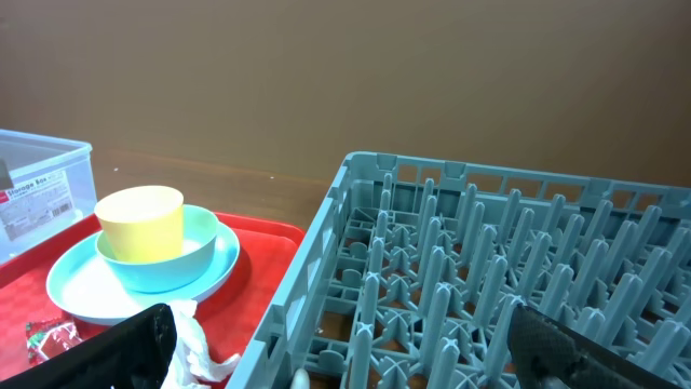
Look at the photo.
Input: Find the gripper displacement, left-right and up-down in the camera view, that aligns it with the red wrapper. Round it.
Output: Left: 24 cm, down: 16 cm
